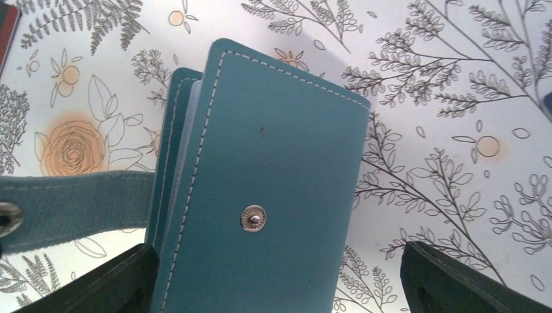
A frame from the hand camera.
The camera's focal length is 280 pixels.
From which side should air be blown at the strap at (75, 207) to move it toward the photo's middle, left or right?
Left.
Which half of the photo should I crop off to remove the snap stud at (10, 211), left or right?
Left.
